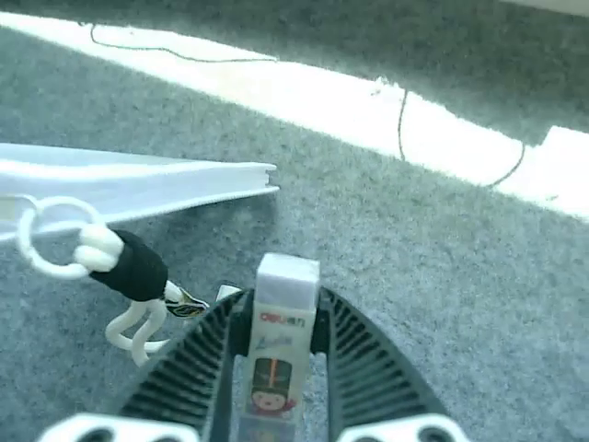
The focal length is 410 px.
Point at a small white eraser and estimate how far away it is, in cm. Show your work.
Pixel: (287, 280)
Edges: (257, 276), (320, 287)
Span in pixels = sqrt((320 - 257)**2 + (287 - 276)**2) = 64 px
True span ~ 1.8 cm
Depth = focal length * true span / span in pixels = 410 * 1.8 / 64 = 11.5 cm
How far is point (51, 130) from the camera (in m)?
0.36
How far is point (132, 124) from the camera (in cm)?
35.3
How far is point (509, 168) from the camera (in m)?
0.31
